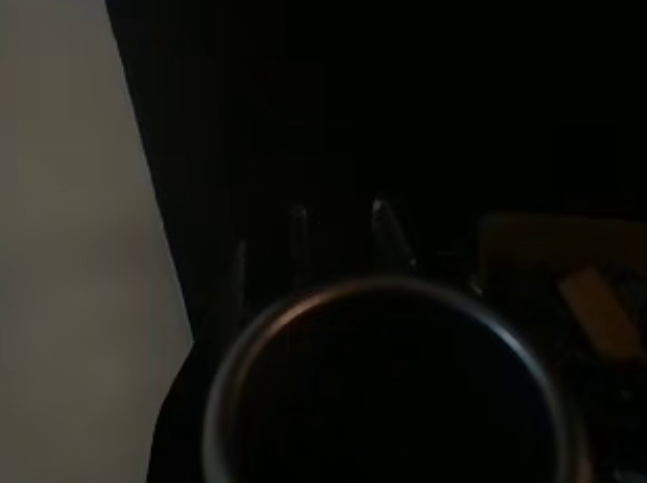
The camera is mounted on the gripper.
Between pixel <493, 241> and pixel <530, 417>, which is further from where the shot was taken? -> pixel <493, 241>
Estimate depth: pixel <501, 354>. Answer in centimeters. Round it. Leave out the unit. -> 7
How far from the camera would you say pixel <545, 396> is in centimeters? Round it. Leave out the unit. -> 6
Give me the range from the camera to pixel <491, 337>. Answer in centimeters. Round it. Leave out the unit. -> 7
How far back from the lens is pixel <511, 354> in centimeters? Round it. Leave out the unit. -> 7
